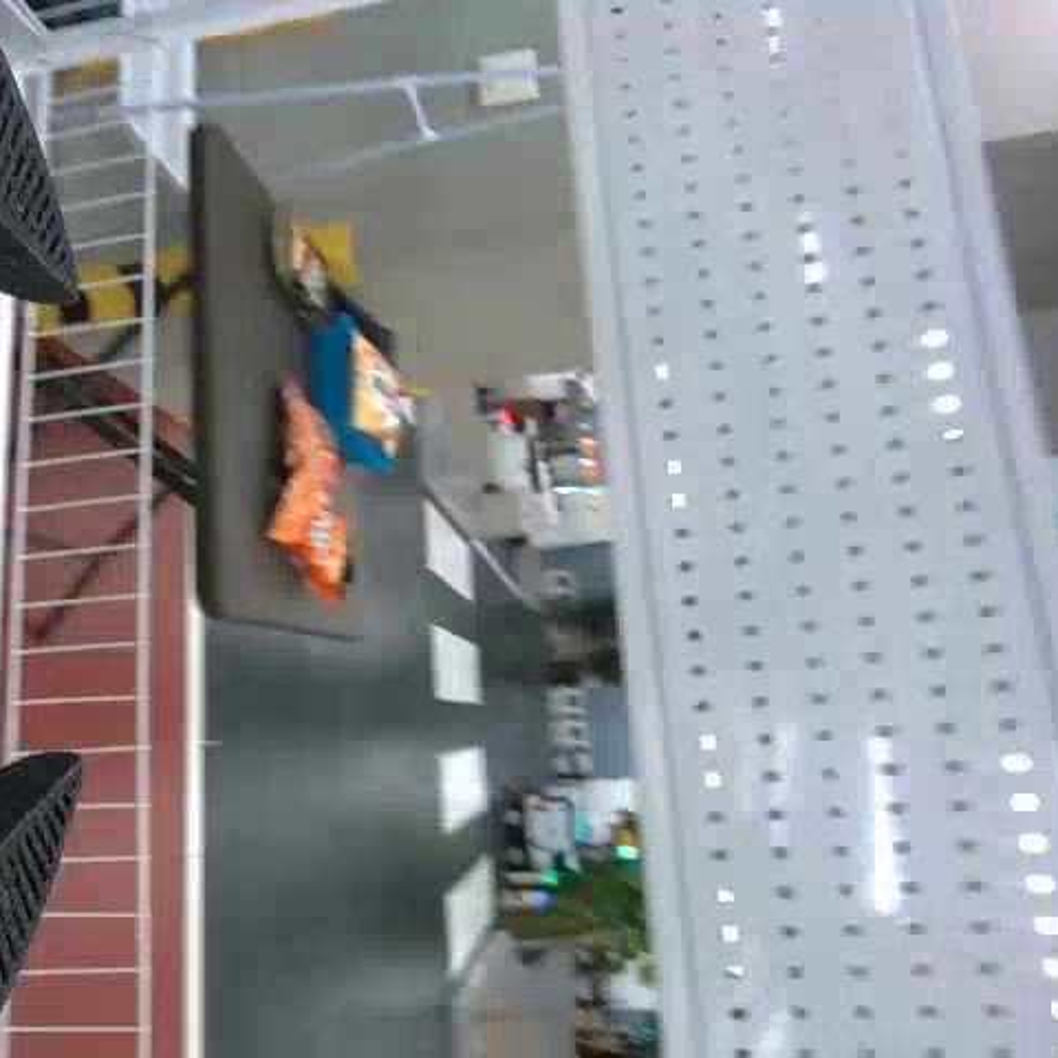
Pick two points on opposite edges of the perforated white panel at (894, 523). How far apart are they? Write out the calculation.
Actual size ≈ 19.0 cm
Edges: (618, 551), (1054, 507)
Size in pixels = √((1054 - 618)² + (551 - 507)²) = 438 px
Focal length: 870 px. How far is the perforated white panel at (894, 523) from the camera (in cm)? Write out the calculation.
Distance from the camera = focal length × actual size / size in pixels = 870 × 19.0 / 438 = 37.7 cm
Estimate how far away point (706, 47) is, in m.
0.451
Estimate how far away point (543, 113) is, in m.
1.704
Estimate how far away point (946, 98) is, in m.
0.422
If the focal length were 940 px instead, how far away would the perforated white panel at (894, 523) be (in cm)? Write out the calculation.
Distance from the camera = focal length × actual size / size in pixels = 940 × 19.0 / 438 = 40.8 cm
